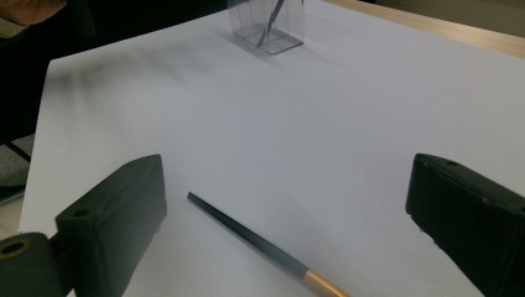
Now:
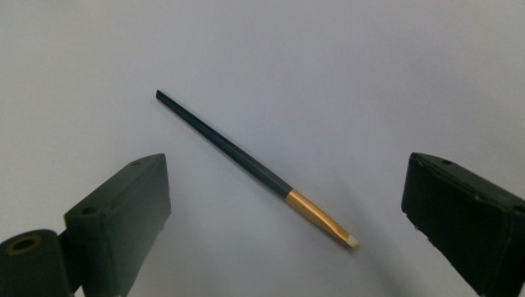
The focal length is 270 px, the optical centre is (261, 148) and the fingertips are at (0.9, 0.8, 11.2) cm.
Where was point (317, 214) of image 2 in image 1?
[333, 291]
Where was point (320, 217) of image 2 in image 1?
[335, 292]
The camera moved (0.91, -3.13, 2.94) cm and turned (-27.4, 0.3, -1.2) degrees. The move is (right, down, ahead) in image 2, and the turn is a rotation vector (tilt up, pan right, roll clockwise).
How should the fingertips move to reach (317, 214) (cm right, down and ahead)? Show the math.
In image 1: (333, 291)
Lens distortion: small
With the camera's turn undone = (333, 291) rotated by (27.4, -0.3, 1.2) degrees = (322, 152)
Disparity in y = 152 - 214 = -62 px
Pixels from centre = 152 - 148 = 4 px
Depth = (focal length * move down - pixels from centre * move ahead) / disparity = (270 * (-3.13) - 4 * 2.94) / (-62) = (-845.1 - 11.76) / (-62) = -856.86 / (-62) = 13.8 cm
Right of the camera = (x - centre x) * depth / focal length = (317 - 261) * 13.8 / 270 = 2.9 cm
Down from the camera = (y - centre y) * depth / focal length = (214 - 148) * 13.8 / 270 = 3.4 cm
Offset = (right, down, depth) - fingertips = (2.9, 3.4, 13.8) - (0.9, 0.8, 11.2) = (2.0, 2.6, 2.6) cm
Between the fingers? no
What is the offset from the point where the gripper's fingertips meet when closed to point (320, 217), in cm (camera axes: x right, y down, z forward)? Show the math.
In image 1: (335, 292)
Lens distortion: small
With the camera's turn undone = (335, 292) rotated by (27.4, -0.3, 1.2) degrees = (323, 152)
Disparity in y = 152 - 217 = -65 px
Pixels from centre = 152 - 148 = 4 px
Depth = (focal length * move down - pixels from centre * move ahead) / disparity = (270 * (-3.13) - 4 * 2.94) / (-65) = (-845.1 - 11.76) / (-65) = -856.86 / (-65) = 13.2 cm
Right of the camera = (x - centre x) * depth / focal length = (320 - 261) * 13.2 / 270 = 2.9 cm
Down from the camera = (y - centre y) * depth / focal length = (217 - 148) * 13.2 / 270 = 3.4 cm
Offset = (right, down, depth) - fingertips = (2.9, 3.4, 13.2) - (0.9, 0.8, 11.2) = (2.0, 2.6, 2.0) cm
Between the fingers? no
